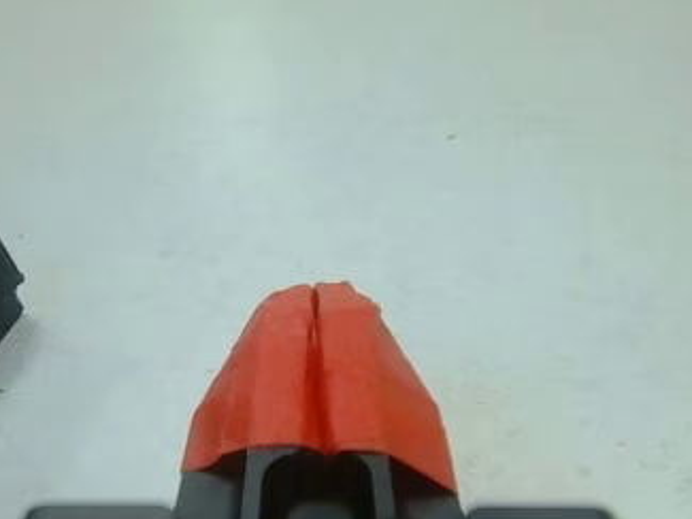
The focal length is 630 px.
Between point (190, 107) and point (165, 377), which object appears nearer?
point (165, 377)

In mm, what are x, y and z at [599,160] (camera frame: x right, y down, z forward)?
(93, -35, 249)

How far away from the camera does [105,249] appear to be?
21.7 cm

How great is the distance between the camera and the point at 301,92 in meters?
0.34

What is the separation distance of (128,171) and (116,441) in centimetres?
15.4

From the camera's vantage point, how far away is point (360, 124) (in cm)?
29.4

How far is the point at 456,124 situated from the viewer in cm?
28.7

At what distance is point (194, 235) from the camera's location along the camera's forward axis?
22.2 cm

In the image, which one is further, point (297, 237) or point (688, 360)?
point (297, 237)

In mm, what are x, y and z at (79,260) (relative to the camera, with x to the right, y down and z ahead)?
(-90, 0, 212)

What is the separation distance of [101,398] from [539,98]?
23.6 centimetres

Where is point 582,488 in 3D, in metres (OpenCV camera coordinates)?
(0.047, 0.046, 0.124)

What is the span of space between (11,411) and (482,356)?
4.71 inches

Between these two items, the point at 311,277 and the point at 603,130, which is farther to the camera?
the point at 603,130

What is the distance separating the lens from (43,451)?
0.14 meters

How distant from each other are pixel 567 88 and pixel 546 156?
0.07 m

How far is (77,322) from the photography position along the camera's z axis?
183 millimetres

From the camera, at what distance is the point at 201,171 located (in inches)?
10.43

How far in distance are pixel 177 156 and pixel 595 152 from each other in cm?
16.9

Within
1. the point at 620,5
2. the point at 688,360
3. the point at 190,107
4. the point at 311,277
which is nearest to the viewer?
the point at 688,360

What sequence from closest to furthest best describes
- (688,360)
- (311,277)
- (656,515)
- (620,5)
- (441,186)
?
(656,515)
(688,360)
(311,277)
(441,186)
(620,5)

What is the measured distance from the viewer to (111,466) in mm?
136

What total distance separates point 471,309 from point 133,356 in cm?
9.3
